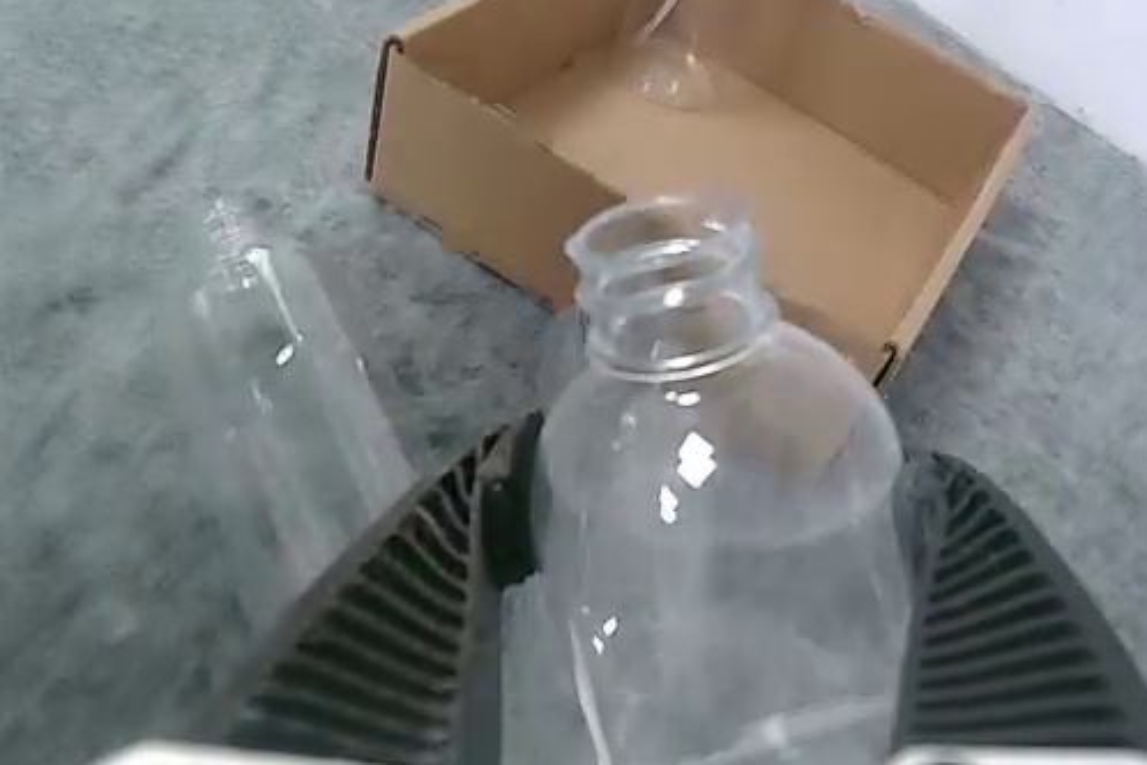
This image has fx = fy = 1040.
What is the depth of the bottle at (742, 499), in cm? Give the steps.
True size ≈ 4.0 cm
Edge pixels: (541, 508), (891, 493)
Apparent size = √((891 - 541)² + (508 - 493)²) = 350 px
Depth = focal length · true size / apparent size = 1040 · 4.0 / 350 = 11.9 cm
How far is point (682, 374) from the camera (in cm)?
12.1
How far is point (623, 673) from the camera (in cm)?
11.9
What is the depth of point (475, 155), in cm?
26.3
